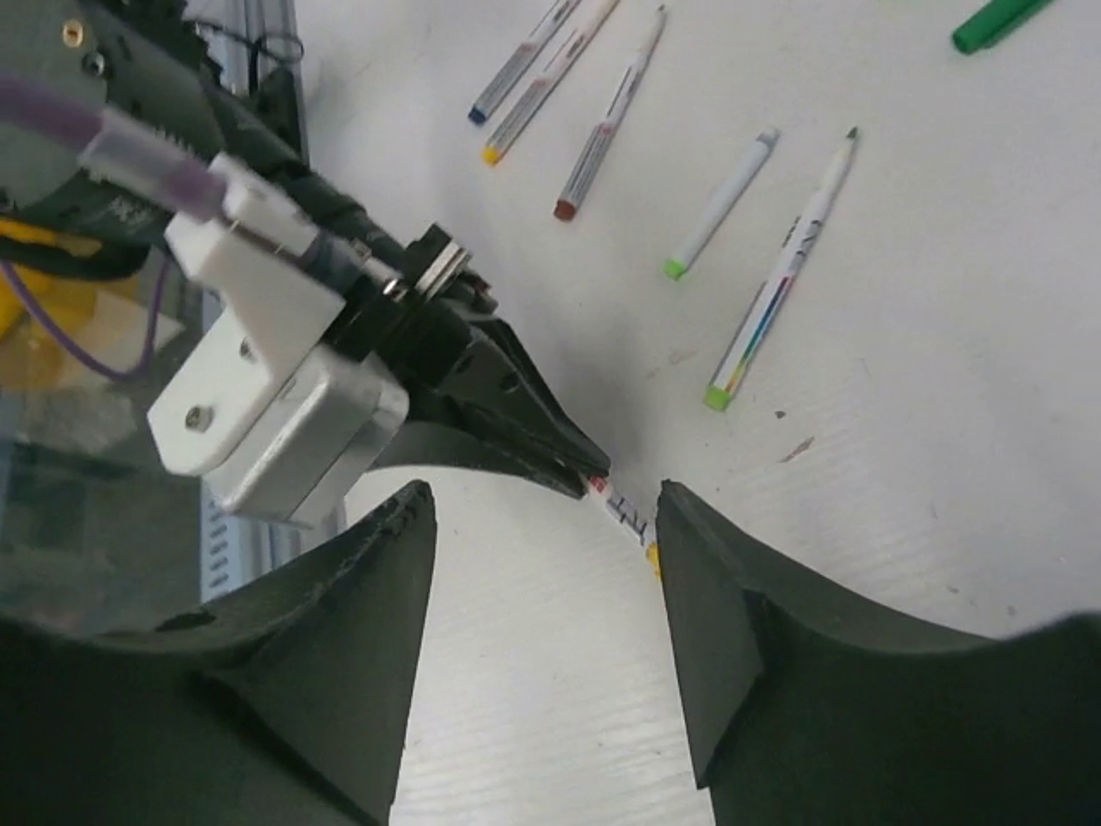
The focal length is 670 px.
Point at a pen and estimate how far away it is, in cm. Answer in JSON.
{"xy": [804, 233], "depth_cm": 27.8}
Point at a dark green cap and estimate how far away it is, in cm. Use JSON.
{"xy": [988, 30], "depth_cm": 26.7}
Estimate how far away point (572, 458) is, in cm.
26.4
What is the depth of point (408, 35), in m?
0.487
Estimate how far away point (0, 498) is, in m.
0.597
